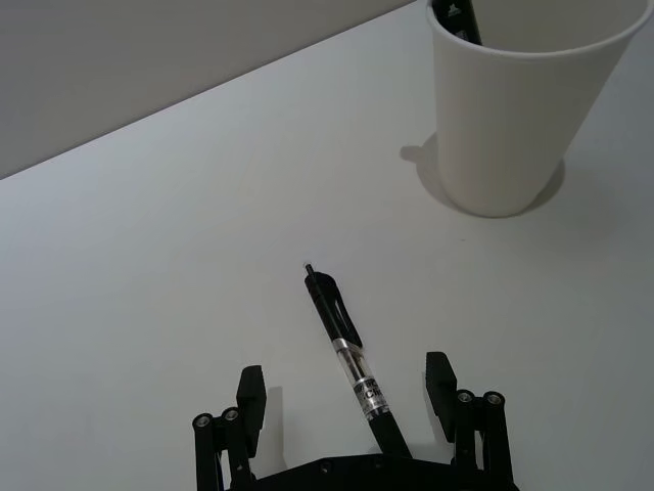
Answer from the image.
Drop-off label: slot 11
How far is the pen at (342, 343) from where the picture was taken? No need to be exact. 8 inches
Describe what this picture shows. A black gripper reaches toward a black and clear pen lying on a white surface, with a white cup holding another dark object at the upper right.
If I'm looking through this camera, how far away is the spot at pixel (560, 73)? No need to be exact. 6 inches
the spot at pixel (600, 143) further than 4 inches from cam
True or false? True
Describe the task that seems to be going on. The gripper seems to be about to pick up a pen, perhaps to put it in the cup.
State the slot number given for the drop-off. Slot 11
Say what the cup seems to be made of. The cup seems to be made of paper.
